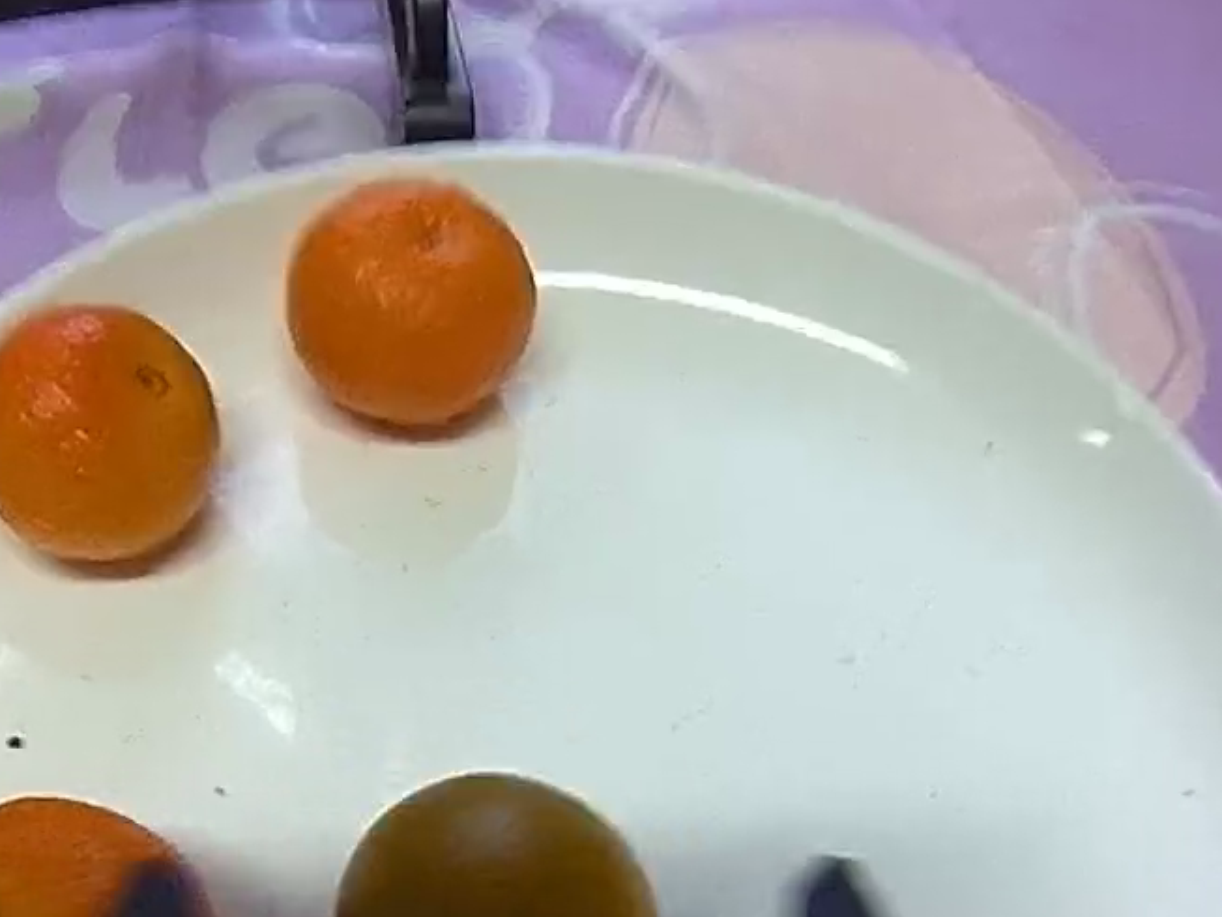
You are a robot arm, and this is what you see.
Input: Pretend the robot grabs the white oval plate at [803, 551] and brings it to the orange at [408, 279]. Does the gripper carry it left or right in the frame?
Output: Left.
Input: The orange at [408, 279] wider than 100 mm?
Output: No.
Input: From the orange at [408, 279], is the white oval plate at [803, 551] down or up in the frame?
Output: Down.
